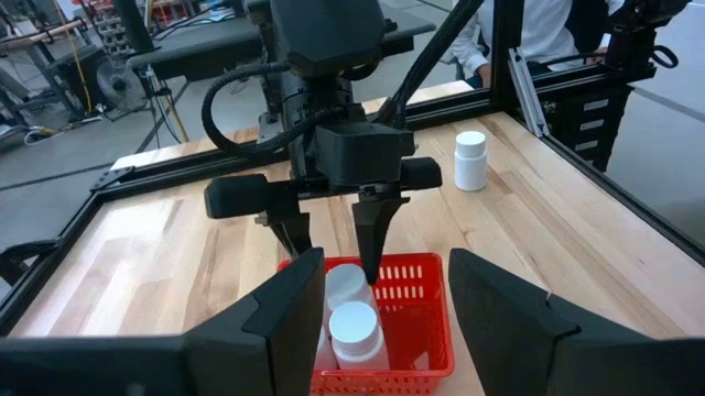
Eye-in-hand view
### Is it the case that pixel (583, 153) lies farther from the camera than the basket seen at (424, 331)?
yes

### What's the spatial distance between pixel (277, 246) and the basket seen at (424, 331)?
They're about 241 millimetres apart.

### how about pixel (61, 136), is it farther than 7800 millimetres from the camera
no

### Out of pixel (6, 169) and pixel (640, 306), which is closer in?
Pixel (640, 306) is closest.

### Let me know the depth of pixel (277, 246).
The camera is 501 millimetres from pixel (277, 246).

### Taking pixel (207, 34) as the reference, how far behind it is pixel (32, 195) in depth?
1407 millimetres behind.

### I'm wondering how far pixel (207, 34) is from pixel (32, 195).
Best guess: 2317 millimetres.

